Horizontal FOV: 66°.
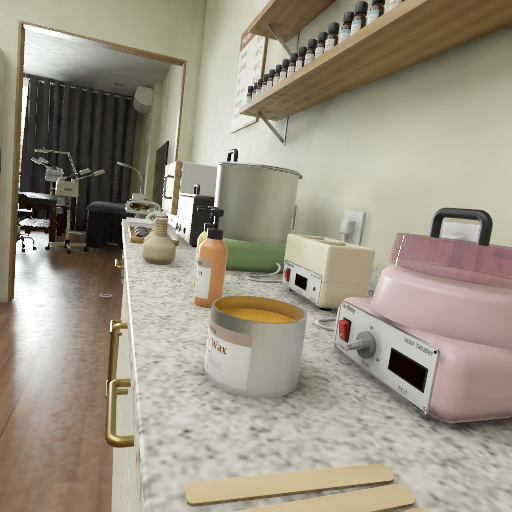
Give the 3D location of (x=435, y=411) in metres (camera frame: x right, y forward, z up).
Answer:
(0.167, 0.364, -0.144)

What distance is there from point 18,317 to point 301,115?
2601mm

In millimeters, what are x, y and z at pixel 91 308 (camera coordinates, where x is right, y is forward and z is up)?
(-1379, 3283, -440)

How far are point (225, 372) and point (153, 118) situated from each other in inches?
280.17

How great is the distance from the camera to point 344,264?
2.327ft

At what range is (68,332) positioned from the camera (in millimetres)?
2707

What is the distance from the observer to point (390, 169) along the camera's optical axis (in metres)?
0.89

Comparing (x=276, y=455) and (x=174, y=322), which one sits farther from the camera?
(x=174, y=322)

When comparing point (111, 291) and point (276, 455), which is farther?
point (111, 291)

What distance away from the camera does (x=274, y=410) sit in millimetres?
355

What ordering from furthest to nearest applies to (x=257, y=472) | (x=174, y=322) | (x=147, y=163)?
(x=147, y=163), (x=174, y=322), (x=257, y=472)

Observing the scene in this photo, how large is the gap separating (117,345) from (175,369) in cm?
238.1

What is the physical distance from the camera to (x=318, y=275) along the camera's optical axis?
723 millimetres

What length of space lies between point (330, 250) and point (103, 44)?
3.23 m

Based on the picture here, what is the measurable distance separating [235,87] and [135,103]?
5796 millimetres

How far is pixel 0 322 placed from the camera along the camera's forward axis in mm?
2733

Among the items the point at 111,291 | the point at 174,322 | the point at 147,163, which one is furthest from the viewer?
the point at 147,163

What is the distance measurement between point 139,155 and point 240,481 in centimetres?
864.0

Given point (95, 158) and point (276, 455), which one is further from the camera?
point (95, 158)

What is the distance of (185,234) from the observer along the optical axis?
144.6 cm

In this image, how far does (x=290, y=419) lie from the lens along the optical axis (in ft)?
1.13

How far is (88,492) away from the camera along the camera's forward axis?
1.34 meters

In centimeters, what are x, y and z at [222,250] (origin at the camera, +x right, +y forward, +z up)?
(-5.5, 64.4, 0.9)
